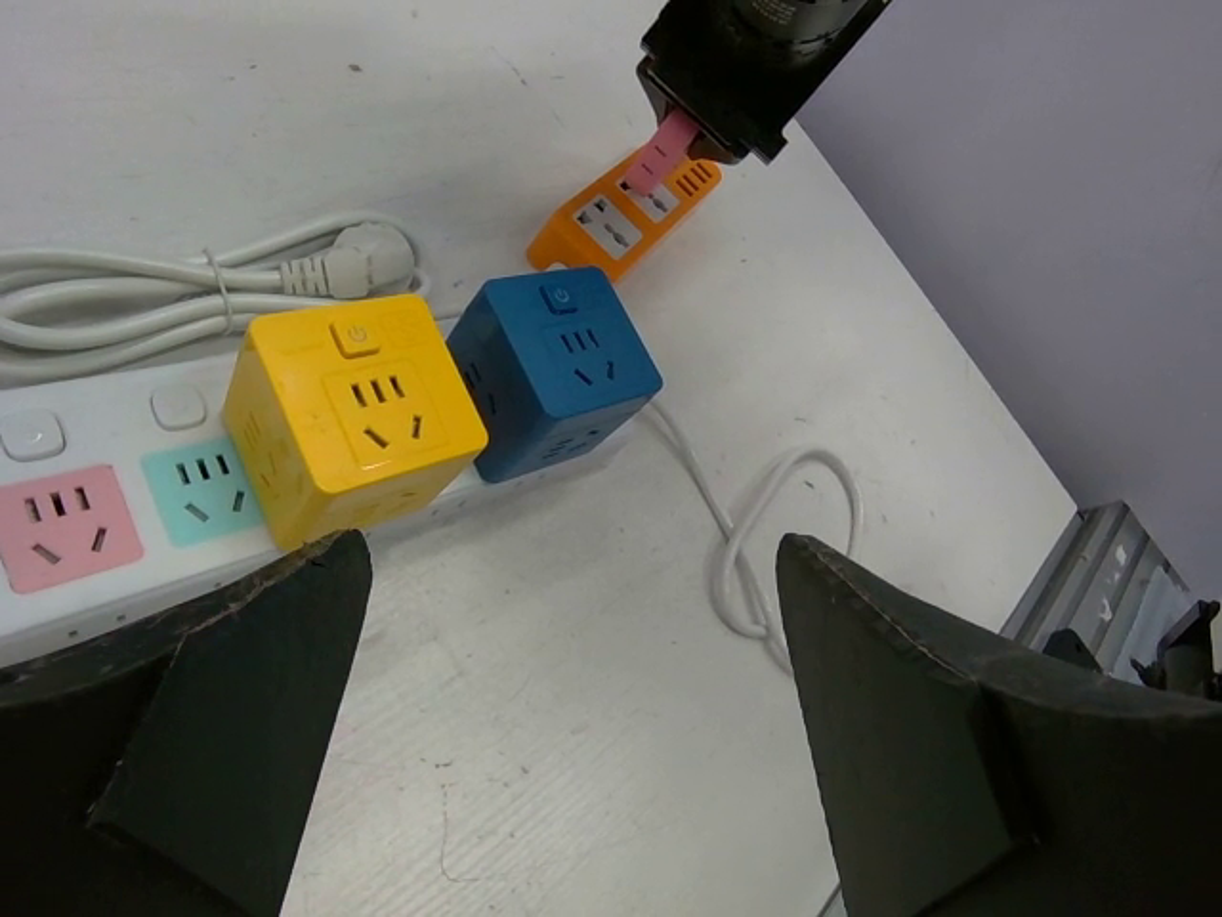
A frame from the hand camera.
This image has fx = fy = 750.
> Destination is the yellow cube @ (354,421). Moving the orange power strip @ (608,224) there: closer to the camera or farther from the camera?
Closer
> Is the yellow cube @ (354,421) narrow enough for gripper fingers that max out at 0.058 m? Yes or no?
No
> Relative to the blue cube @ (554,362), is the orange power strip @ (608,224) farther from or closer to the camera?
Farther
> If someone dragged the long power strip @ (128,511) to the orange power strip @ (608,224), would that drag bring the object closer to the camera or farther from it?
Farther
> Can you tell me if the long power strip @ (128,511) is right or left of the orange power strip @ (608,224) in this shot?
Left
> Which way, left or right, should the long power strip @ (128,511) be dragged across the image to reach the yellow cube @ (354,421)?
Right
